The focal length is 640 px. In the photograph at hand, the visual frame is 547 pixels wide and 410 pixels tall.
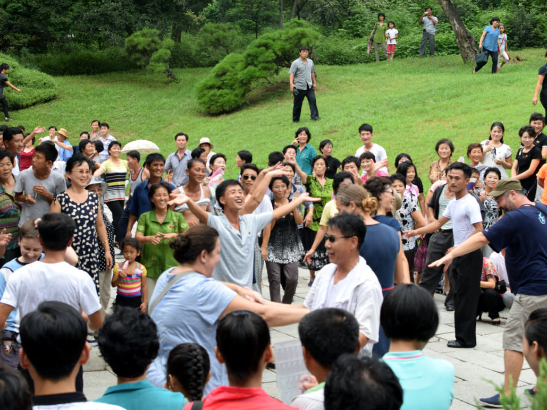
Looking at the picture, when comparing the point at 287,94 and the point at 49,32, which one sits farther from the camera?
the point at 49,32

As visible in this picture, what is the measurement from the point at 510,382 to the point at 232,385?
3.89 feet

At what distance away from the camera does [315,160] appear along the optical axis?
362 inches

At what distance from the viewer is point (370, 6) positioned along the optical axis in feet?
110

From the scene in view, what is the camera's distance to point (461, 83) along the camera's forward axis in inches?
754

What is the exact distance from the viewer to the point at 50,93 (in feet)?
77.3

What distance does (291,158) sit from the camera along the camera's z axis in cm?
889

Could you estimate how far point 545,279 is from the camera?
5.33 meters

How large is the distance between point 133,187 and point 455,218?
203 inches

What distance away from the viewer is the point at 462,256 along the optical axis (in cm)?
692

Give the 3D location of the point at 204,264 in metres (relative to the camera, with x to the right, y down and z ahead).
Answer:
(-0.41, 0.35, 3.75)

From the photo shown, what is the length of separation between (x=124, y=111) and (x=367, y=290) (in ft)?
65.8

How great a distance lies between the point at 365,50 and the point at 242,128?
1141 centimetres

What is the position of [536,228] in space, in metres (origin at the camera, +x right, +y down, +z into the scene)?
(2.17, 0.20, 5.35)

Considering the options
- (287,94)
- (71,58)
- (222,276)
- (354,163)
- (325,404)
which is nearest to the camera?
(325,404)

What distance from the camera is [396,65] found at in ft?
80.6

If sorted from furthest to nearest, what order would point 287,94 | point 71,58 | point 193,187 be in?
point 71,58
point 287,94
point 193,187

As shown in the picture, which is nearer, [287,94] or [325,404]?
[325,404]

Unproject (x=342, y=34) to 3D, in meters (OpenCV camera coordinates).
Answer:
(3.35, -8.33, 31.26)

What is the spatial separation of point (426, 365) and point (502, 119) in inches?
506

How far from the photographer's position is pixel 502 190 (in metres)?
5.54

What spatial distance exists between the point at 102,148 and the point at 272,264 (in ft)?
19.1

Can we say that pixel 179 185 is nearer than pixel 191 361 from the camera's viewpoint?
No
